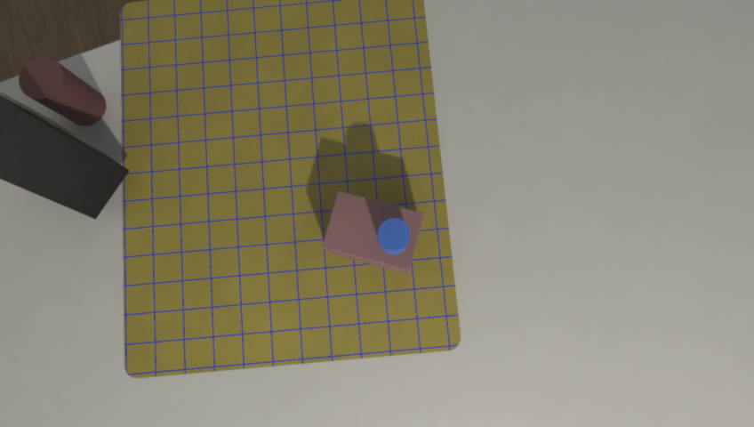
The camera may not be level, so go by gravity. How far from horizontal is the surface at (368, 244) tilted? 0°.
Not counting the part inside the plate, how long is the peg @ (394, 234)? 3.2 centimetres.
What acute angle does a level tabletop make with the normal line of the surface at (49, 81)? 90°.
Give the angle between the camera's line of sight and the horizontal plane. 81°.
